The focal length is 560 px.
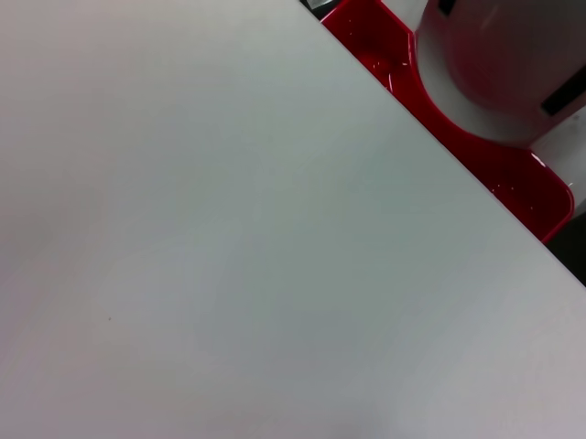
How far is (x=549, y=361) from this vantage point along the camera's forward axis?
19.2 cm

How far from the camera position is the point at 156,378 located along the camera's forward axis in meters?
0.189

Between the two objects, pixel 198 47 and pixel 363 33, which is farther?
pixel 363 33

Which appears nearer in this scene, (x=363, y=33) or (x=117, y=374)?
(x=117, y=374)

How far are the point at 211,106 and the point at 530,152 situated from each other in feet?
1.740

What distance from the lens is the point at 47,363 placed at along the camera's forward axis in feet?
0.622

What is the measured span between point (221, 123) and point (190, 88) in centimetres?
1.8

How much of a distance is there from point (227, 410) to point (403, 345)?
63mm

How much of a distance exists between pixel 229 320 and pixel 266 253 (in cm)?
2.7

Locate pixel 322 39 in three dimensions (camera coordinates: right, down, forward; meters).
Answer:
(0.014, -0.070, 0.212)

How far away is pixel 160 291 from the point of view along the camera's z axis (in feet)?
0.638

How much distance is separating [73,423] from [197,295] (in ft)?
0.189

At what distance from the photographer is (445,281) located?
0.645 ft

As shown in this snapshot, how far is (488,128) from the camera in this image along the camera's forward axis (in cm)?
62.9

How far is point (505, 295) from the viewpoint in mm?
196

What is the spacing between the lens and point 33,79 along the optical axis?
8.17 inches

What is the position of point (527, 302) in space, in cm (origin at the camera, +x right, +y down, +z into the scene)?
(8.4, 2.8, 19.6)

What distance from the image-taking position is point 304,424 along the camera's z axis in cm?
18.7

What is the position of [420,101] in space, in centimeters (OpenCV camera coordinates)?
(15.7, -14.2, 65.7)

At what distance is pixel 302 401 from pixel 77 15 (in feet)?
0.539
